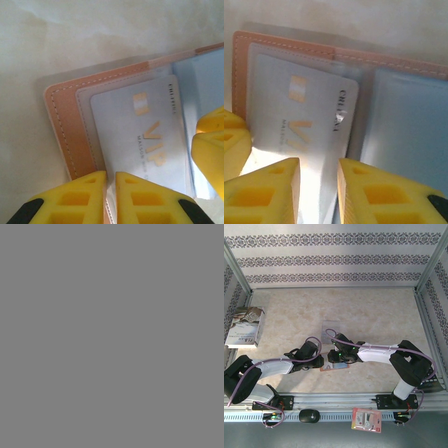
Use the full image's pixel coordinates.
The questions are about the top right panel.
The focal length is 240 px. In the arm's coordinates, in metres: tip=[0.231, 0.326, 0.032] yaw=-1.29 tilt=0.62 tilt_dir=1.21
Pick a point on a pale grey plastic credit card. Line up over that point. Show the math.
Pale grey plastic credit card: pixel (306, 106)
Where the gripper would land: (332, 159)
Gap right in the image ≈ -0.011 m
Gap up in the image ≈ 0.022 m
Image right, in the arm's axes = (cos(yaw), sin(yaw)) = (cos(-1.29), sin(-1.29)) = (0.277, -0.961)
Image up, in the arm's axes = (-sin(yaw), cos(yaw)) = (0.961, 0.277)
Move = gap right * image right + gap up * image up = -0.011 * (0.277, -0.961) + 0.022 * (0.961, 0.277) = (0.018, 0.017) m
Target = tip + move = (0.231, 0.326) + (0.018, 0.017) = (0.249, 0.343) m
Distance to move = sqrt(0.018^2 + 0.017^2) = 0.025 m
Lined up before the move (within 0.02 m)? 0.025 >= 0.02, so no
